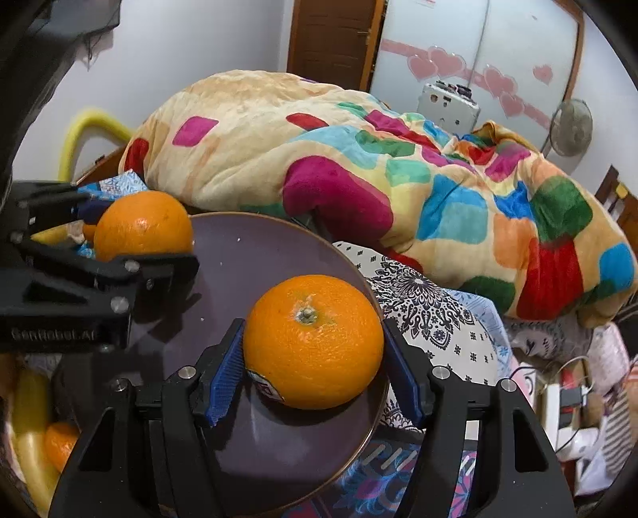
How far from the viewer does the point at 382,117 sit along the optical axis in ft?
2.17

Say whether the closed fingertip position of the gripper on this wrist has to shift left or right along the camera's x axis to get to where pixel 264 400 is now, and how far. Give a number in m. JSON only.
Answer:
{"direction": "left", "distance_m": 0.025}

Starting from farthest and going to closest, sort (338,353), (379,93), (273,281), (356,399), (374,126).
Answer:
(379,93), (374,126), (273,281), (356,399), (338,353)

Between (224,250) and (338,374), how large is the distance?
0.12 m

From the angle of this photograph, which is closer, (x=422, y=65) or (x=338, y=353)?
(x=338, y=353)

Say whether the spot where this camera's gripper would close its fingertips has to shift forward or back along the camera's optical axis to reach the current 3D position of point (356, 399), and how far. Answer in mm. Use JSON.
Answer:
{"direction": "back", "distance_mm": 25}

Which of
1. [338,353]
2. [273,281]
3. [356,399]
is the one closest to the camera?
[338,353]

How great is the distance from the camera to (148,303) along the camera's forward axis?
0.14 metres

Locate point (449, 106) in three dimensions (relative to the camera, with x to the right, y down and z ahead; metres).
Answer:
(0.794, -0.917, 1.045)

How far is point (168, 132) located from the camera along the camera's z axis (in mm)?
444

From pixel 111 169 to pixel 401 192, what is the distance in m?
0.81

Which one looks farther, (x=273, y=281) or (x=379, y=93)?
(x=379, y=93)

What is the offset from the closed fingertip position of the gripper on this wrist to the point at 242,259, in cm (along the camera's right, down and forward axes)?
(-4.9, -4.0, 3.6)

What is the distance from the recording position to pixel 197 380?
0.07 metres

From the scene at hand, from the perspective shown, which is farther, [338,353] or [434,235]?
[434,235]

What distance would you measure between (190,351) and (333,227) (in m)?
0.24

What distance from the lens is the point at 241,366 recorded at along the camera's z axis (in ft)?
0.32

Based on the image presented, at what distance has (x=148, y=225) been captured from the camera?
0.11 m

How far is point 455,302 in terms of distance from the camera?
159mm

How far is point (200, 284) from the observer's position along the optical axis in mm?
151

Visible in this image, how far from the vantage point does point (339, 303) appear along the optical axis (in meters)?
0.10

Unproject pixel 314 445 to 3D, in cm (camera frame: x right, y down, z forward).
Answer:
(0.1, 8.2, 9.0)

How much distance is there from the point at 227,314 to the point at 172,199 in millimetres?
78

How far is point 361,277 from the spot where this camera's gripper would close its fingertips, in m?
0.05

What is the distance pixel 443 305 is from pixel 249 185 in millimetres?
286

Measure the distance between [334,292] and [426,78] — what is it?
74.84 inches

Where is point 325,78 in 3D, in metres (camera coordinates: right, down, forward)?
(0.139, -1.839, 1.934)
